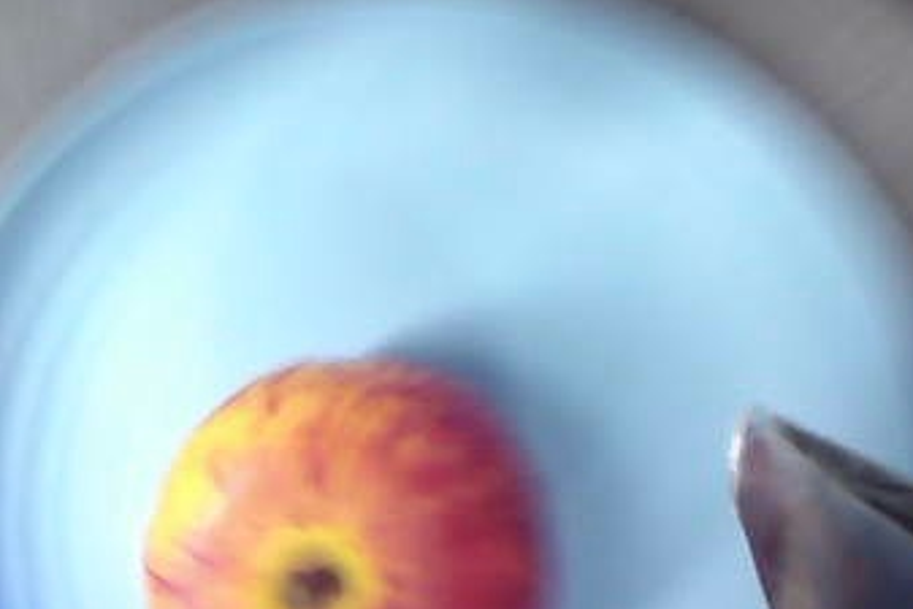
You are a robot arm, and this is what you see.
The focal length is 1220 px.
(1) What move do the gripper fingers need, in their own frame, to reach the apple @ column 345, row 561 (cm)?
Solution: right by 0.4 cm, then down by 4.0 cm, then forward by 3.2 cm
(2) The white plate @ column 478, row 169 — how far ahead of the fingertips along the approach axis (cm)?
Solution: 12.0 cm
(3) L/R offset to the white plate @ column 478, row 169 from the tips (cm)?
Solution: right by 3.2 cm
